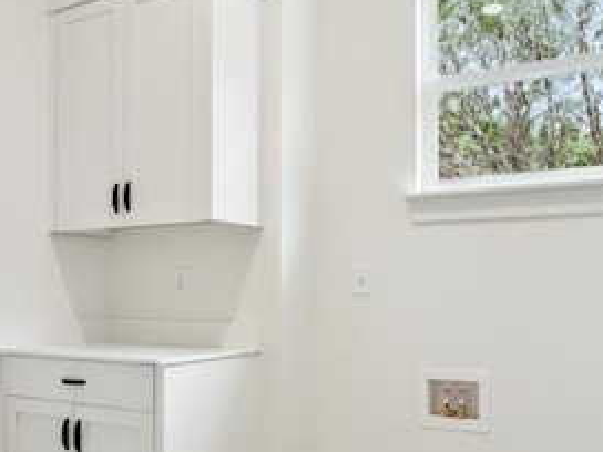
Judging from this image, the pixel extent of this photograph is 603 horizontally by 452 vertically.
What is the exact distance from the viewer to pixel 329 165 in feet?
9.90

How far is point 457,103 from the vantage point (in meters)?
2.91

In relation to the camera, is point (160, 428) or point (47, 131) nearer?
point (160, 428)

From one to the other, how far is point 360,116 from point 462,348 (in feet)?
3.28

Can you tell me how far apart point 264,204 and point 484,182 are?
0.81 metres

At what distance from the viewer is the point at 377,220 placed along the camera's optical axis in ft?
9.52

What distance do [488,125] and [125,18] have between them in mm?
1438

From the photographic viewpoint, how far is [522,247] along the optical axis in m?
2.65

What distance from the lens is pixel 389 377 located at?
2.83 meters

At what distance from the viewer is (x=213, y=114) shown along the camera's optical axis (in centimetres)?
259

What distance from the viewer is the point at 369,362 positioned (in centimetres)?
287

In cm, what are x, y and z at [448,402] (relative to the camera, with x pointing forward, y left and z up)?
(273, -54, -66)

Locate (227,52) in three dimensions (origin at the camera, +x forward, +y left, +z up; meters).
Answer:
(2.67, 0.28, 0.63)

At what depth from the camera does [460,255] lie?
2743mm

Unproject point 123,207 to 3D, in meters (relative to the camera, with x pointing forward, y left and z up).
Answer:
(2.71, 0.69, 0.07)

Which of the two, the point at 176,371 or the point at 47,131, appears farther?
the point at 47,131

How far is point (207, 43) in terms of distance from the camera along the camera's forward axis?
2.60 metres

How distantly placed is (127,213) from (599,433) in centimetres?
182

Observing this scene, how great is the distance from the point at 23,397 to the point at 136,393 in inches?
21.7

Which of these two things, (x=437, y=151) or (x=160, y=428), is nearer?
(x=160, y=428)

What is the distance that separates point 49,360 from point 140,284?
0.70 metres
